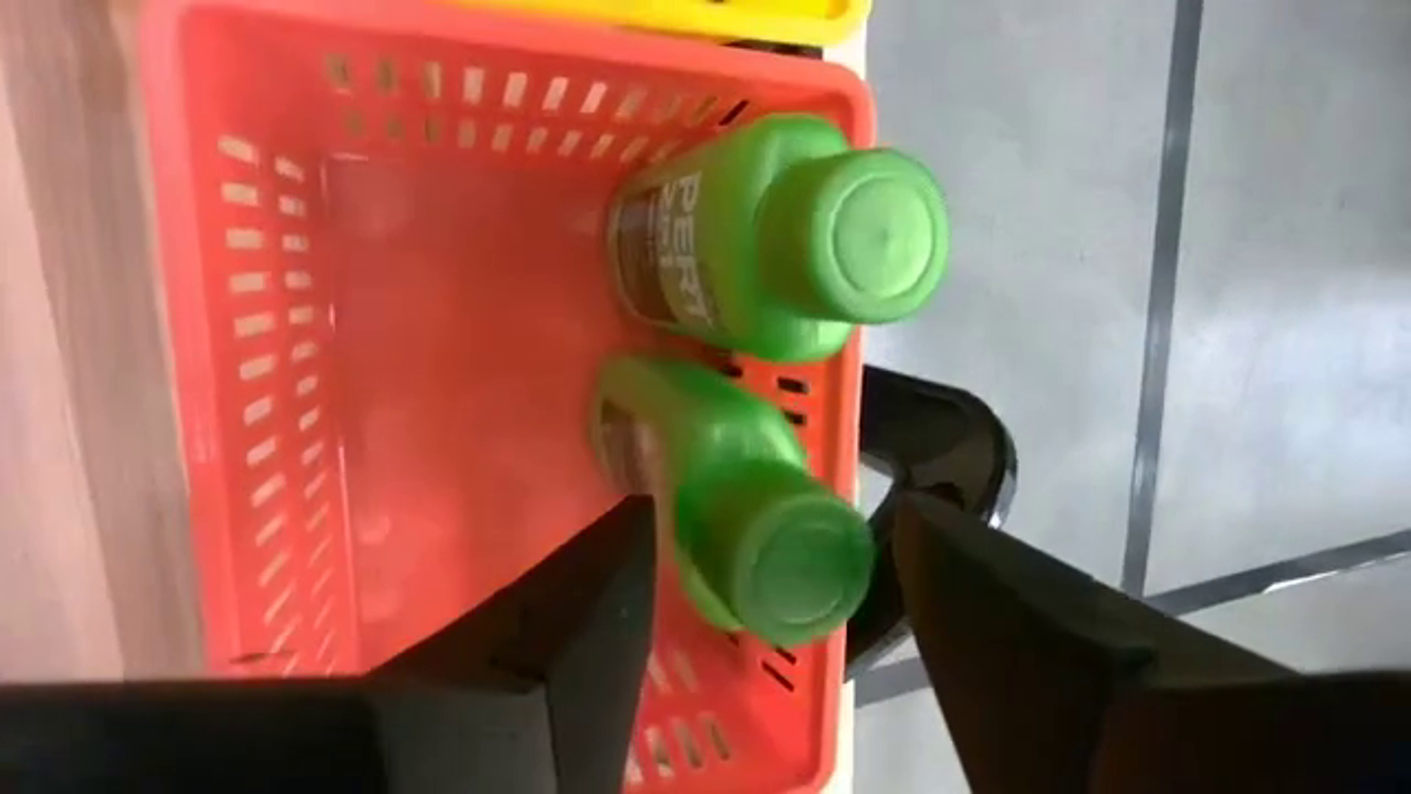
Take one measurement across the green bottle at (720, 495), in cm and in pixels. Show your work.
Real size ≈ 2.7 cm
Edge pixels: (670, 535), (796, 437)
Size in pixels = sqrt((796 - 670)^2 + (535 - 437)^2) = 160 px
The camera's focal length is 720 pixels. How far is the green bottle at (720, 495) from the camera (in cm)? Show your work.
Depth = focal length * real size / size in pixels = 720 * 2.7 / 160 = 12.2 cm
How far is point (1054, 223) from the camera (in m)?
1.308
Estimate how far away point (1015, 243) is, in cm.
128.1
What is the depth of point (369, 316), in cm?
15.9
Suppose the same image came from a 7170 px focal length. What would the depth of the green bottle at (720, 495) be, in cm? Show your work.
Depth = focal length * real size / size in pixels = 7170 * 2.7 / 160 = 121.0 cm
